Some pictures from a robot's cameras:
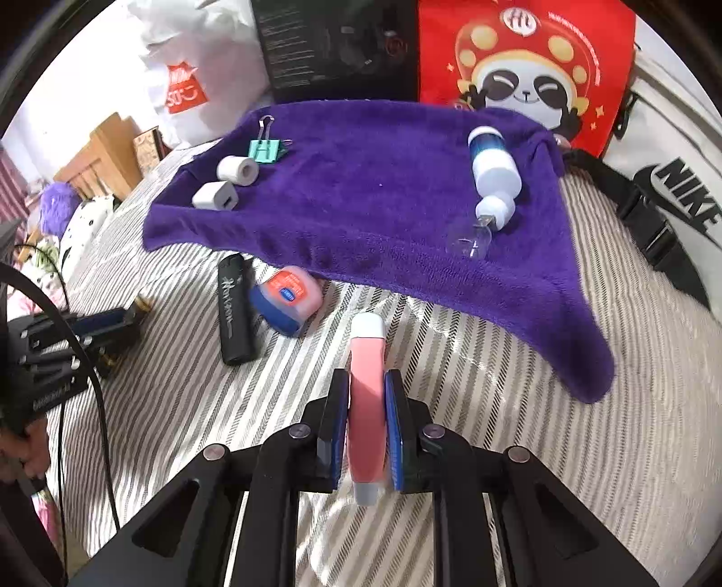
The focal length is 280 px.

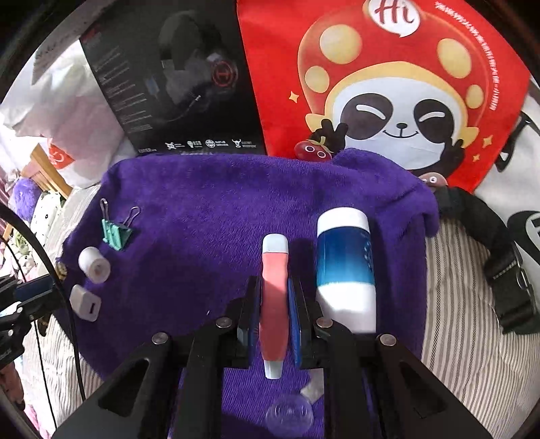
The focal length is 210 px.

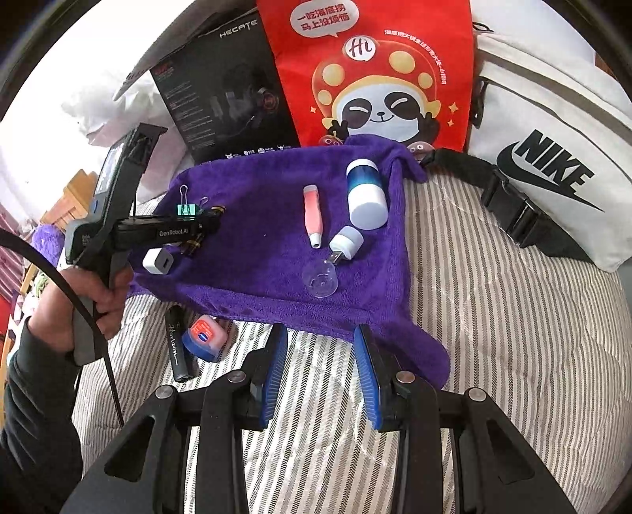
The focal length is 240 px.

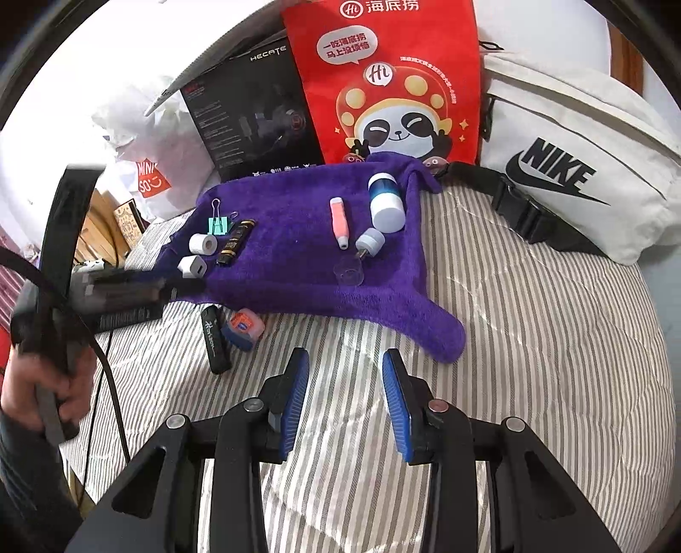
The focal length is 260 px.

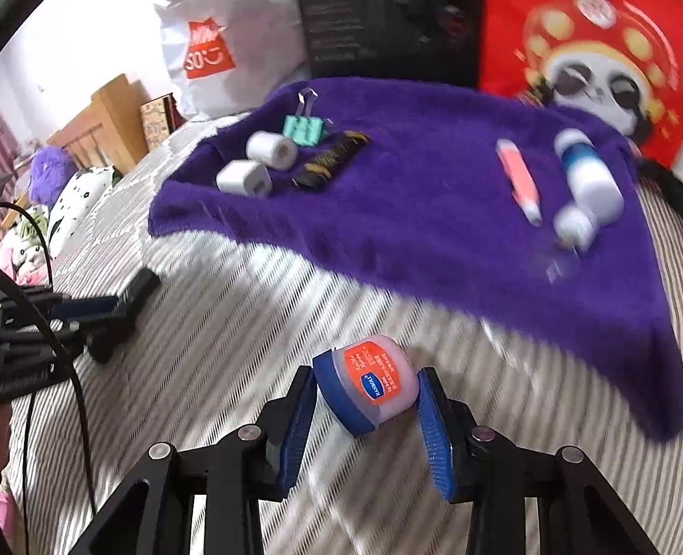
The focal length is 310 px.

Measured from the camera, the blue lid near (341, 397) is 10.2 cm away.
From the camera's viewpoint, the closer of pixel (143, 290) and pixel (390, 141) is pixel (143, 290).
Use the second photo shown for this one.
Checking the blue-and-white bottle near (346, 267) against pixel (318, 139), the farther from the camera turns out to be pixel (318, 139).
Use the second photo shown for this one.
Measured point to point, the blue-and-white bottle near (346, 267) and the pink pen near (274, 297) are 4.3 cm apart.
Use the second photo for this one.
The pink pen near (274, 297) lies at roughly 11.3 cm from the camera.
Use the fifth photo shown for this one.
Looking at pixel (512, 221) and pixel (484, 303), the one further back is pixel (512, 221).
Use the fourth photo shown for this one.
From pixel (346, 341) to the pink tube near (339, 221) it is 13.7 cm.
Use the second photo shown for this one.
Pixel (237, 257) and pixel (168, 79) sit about 18.3 cm from each other.
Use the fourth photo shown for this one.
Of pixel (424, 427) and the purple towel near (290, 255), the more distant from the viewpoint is the purple towel near (290, 255).
